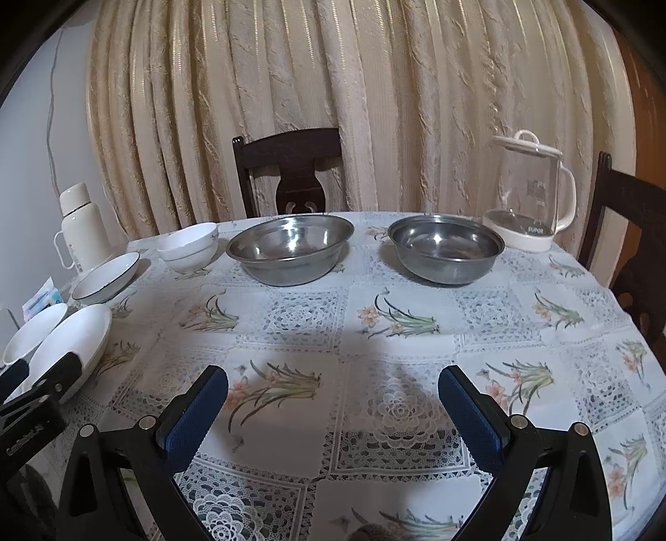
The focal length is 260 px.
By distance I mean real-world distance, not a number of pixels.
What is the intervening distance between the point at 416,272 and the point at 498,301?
10.2 centimetres

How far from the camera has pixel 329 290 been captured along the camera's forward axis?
292mm

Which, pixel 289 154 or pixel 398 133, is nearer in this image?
pixel 398 133

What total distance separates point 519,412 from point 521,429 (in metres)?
0.12

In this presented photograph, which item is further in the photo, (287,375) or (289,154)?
(289,154)

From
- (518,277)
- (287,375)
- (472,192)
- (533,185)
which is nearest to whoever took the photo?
(287,375)

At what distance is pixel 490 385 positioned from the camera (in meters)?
0.16

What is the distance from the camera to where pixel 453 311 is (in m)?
0.24

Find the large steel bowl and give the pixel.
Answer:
(290, 250)

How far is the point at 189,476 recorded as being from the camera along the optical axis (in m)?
0.12

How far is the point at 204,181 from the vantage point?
71.0cm

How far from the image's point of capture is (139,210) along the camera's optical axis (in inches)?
30.50

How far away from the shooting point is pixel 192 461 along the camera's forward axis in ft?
0.42

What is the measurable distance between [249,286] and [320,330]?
0.13 metres

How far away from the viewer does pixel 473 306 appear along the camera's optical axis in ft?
0.80

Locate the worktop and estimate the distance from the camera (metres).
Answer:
[416, 341], 0.213 metres

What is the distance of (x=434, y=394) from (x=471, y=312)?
11.1 centimetres

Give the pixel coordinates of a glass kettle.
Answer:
(531, 196)

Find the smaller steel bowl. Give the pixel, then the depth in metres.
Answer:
[446,249], 0.314 metres

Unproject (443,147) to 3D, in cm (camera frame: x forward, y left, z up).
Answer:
(59.7, -30.7, 41.5)

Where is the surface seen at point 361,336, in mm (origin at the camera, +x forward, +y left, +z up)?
(226, -24, -39)
